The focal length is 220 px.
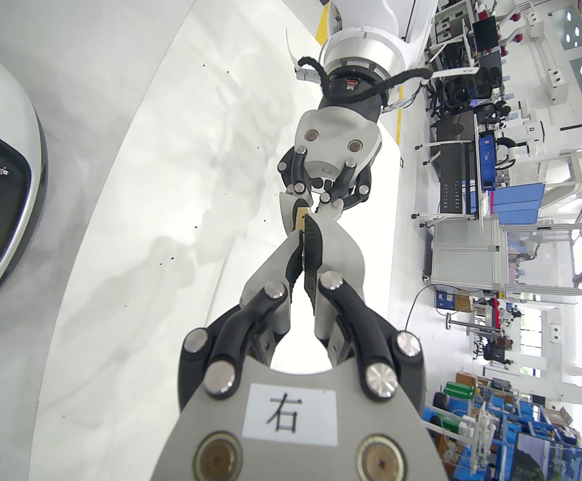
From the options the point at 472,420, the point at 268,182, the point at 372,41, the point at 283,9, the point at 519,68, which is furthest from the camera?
the point at 519,68

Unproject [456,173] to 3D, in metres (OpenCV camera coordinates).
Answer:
(2.153, -0.727, 2.826)

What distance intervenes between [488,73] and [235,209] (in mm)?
4838

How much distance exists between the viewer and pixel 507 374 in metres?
4.778

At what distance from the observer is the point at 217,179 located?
0.877 feet

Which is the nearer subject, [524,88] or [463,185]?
[463,185]

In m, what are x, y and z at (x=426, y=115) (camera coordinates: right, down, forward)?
(2.203, -1.892, 3.548)

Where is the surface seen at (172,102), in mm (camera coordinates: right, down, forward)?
(-140, -143, 235)

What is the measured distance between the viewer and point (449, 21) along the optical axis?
3.675 metres

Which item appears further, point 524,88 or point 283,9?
point 524,88

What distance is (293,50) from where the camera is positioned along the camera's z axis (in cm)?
36.8

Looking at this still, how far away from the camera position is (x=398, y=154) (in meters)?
0.638

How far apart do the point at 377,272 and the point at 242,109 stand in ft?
1.479

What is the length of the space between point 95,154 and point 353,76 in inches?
34.26

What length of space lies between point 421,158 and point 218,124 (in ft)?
11.932

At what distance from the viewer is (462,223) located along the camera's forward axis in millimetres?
2899

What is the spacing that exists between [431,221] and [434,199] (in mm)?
737

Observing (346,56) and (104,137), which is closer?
(346,56)

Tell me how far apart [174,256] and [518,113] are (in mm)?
5244

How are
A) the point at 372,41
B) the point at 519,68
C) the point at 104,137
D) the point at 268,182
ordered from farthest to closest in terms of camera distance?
1. the point at 519,68
2. the point at 104,137
3. the point at 268,182
4. the point at 372,41

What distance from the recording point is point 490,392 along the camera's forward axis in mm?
4388

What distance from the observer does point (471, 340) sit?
5.733 meters

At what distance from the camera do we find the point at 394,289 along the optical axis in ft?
7.501
